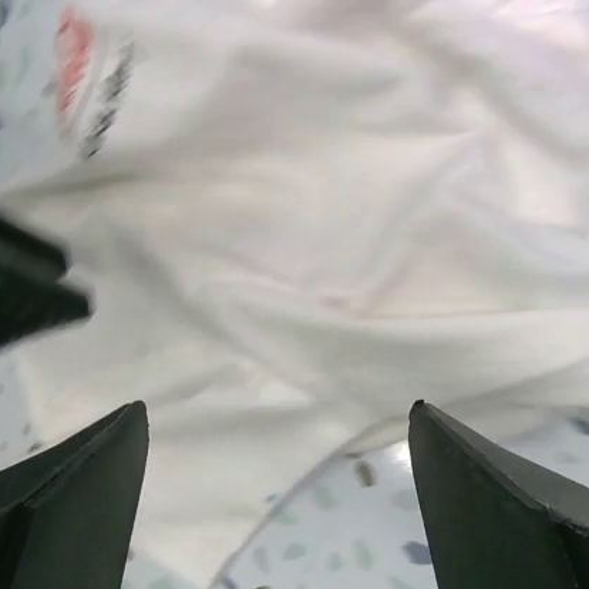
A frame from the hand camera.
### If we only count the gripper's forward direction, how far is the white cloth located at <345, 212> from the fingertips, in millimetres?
156mm

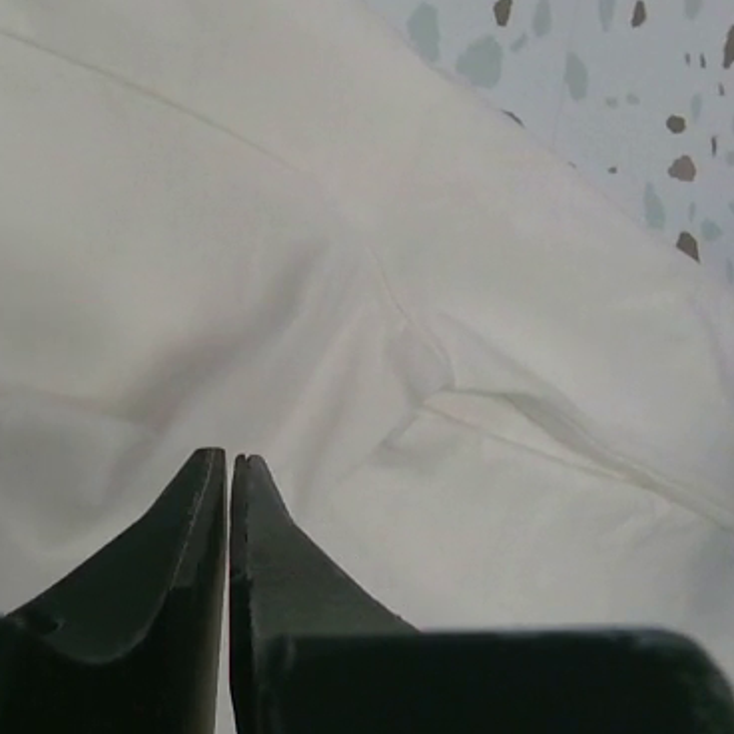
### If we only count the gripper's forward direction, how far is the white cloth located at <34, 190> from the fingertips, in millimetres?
86mm

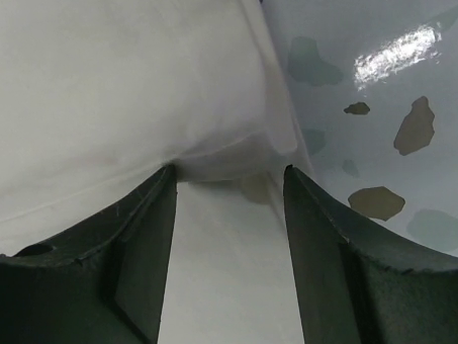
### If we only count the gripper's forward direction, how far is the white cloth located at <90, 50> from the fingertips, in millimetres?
32mm

